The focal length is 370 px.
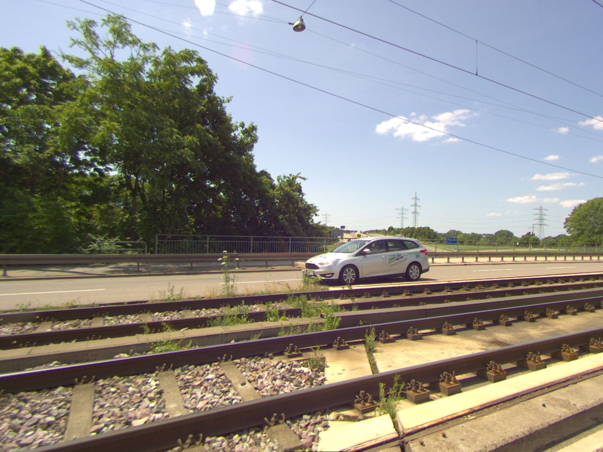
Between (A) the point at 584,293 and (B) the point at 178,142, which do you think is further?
(B) the point at 178,142

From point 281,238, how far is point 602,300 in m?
18.8

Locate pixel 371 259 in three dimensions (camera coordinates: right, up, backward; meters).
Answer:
(2.20, -1.01, -11.52)

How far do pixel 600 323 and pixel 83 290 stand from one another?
11512mm

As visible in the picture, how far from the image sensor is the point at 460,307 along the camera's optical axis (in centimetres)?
684

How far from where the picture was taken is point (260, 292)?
8429mm

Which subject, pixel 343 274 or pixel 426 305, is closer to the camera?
pixel 426 305

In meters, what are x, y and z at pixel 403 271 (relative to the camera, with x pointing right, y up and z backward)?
(3.42, -1.46, -12.15)

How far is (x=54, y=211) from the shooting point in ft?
55.4

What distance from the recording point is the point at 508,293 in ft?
28.7

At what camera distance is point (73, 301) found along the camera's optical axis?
8392 mm

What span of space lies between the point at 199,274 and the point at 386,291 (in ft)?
26.1

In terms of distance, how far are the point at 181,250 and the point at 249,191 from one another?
659cm

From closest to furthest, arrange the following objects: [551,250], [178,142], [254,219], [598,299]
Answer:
[598,299] → [178,142] → [254,219] → [551,250]

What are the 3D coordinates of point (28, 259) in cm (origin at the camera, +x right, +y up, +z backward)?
(-926, -110, -1325)

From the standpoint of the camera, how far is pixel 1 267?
1468 cm

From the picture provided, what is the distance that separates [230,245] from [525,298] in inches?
766

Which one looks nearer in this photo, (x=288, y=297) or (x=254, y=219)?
(x=288, y=297)

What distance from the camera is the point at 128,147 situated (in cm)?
1813

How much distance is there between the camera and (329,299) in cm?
805

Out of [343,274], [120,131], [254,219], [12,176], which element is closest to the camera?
[343,274]

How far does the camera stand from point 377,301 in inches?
276

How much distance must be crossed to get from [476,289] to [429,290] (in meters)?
1.60
